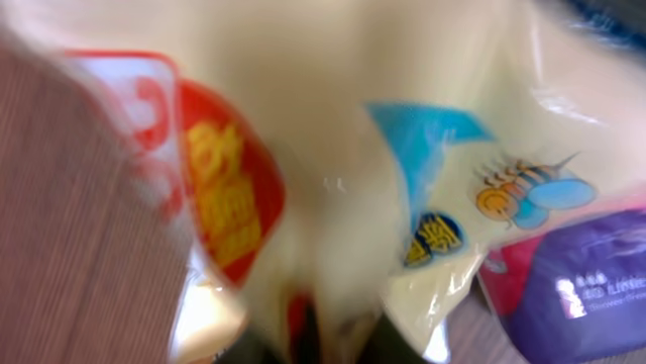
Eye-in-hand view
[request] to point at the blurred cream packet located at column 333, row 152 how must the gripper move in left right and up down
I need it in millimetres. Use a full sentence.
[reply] Before approaching the blurred cream packet located at column 333, row 152, the arm must first move 8 millimeters to the right and 3 millimeters up.
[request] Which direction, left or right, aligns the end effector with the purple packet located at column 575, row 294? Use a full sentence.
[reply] The side of the gripper that the purple packet located at column 575, row 294 is on is the right.
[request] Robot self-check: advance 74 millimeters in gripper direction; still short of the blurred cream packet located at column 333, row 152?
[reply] Yes.
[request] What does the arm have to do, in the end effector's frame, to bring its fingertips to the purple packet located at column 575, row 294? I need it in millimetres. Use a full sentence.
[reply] Using the gripper's own axes, the move from the fingertips to the purple packet located at column 575, row 294 is 103 millimeters to the right, 25 millimeters down and 28 millimeters forward.
